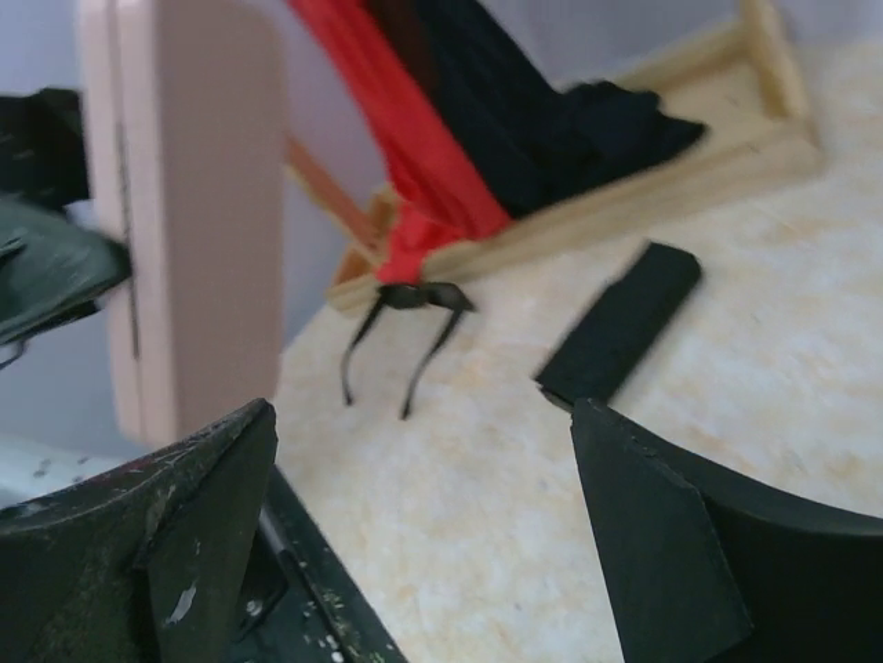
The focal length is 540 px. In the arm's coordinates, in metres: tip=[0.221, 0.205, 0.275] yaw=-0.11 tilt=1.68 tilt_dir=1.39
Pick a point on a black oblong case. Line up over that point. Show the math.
Black oblong case: at (621, 321)
Where the gripper would land: below the picture
Error right in the picture ≈ 0.036 m
Error up in the picture ≈ 0.229 m
Picture right, in the arm's axes = (cos(yaw), sin(yaw)) = (cos(-0.11), sin(-0.11)) = (0.994, -0.110)
Picture up, in the arm's axes = (-sin(yaw), cos(yaw)) = (0.110, 0.994)
Move = error right * picture right + error up * picture up = 0.036 * (0.994, -0.110) + 0.229 * (0.110, 0.994) = (0.061, 0.224) m
Goal = tip + move = (0.221, 0.205) + (0.061, 0.224) = (0.282, 0.429) m
Length of the move = sqrt(0.061^2 + 0.224^2) = 0.232 m
Lined up to begin with (within 0.02 m)? 0.232 >= 0.02, so no
